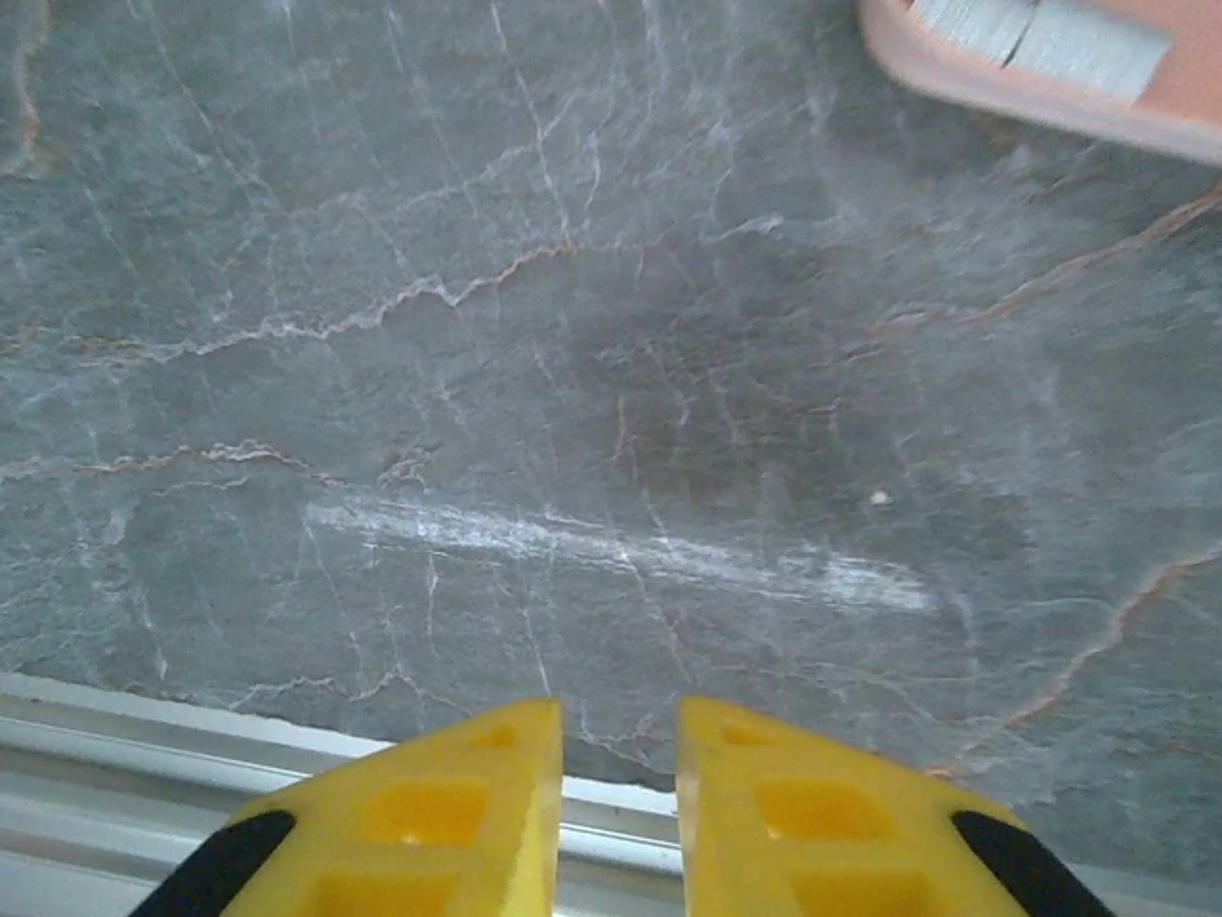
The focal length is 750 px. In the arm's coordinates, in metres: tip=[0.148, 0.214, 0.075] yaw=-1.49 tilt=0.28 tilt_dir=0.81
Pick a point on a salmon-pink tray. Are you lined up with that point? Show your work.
Salmon-pink tray: pixel (991, 86)
Going straight down, the gripper lands at: (678, 550)
Error right in the image ≈ 0.051 m
Error up in the image ≈ 0.085 m
Image right, in the arm's axes = (cos(yaw), sin(yaw)) = (cos(-1.49), sin(-1.49)) = (0.081, -0.997)
Image up, in the arm's axes = (-sin(yaw), cos(yaw)) = (0.997, 0.081)
Move = error right × image right + error up × image up = 0.051 × (0.081, -0.997) + 0.085 × (0.997, 0.081) = (0.089, -0.044) m
New position = tip + move = (0.148, 0.214) + (0.089, -0.044) = (0.237, 0.170) m
Distance to move = √(0.089² + (-0.044)²) = 0.099 m
Lined up (within 0.02 m)? 0.099 ≥ 0.02, so no
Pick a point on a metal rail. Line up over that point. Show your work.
Metal rail: pixel (115, 736)
Going straight down, the gripper lands at: (678, 550)
Error right in the image ≈ -0.142 m
Error up in the image ≈ -0.059 m
Image right, in the arm's axes = (cos(yaw), sin(yaw)) = (cos(-1.49), sin(-1.49)) = (0.081, -0.997)
Image up, in the arm's axes = (-sin(yaw), cos(yaw)) = (0.997, 0.081)
Move = error right × image right + error up × image up = -0.142 × (0.081, -0.997) + (-0.059) × (0.997, 0.081) = (-0.070, 0.137) m
New position = tip + move = (0.148, 0.214) + (-0.070, 0.137) = (0.078, 0.351) m
Distance to move = √((-0.070)² + 0.137²) = 0.154 m
Lined up already (within 0.02 m)? 0.154 ≥ 0.02, so no
